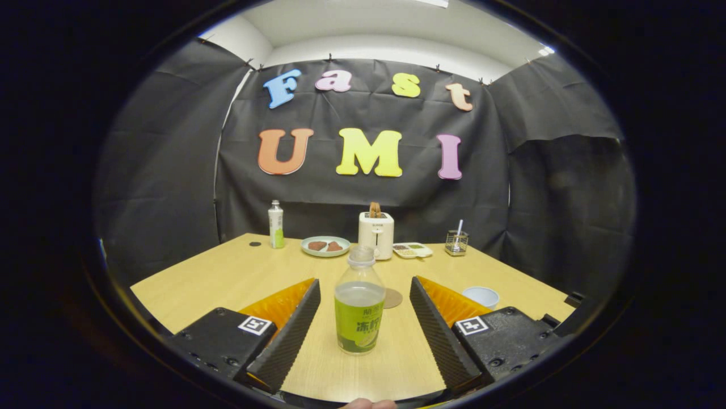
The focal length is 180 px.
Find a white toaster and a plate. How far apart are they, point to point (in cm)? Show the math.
White toaster: pixel (374, 228), depth: about 61.2 cm
Plate: pixel (321, 253), depth: about 61.4 cm
Offset across the image: about 21.6 cm
Depth offset = 61.4 - 61.2 = 0.2 cm
Total distance = sqrt(offset across the image^2 + depth offset^2) = sqrt(21.6^2 + 0.2^2) = 21.6 cm
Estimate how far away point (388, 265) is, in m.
0.59
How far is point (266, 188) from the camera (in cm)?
83.2
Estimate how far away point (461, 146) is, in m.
0.92
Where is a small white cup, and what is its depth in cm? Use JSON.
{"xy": [482, 294], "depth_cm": 24.8}
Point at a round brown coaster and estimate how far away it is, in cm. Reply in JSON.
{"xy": [394, 297], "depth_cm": 38.2}
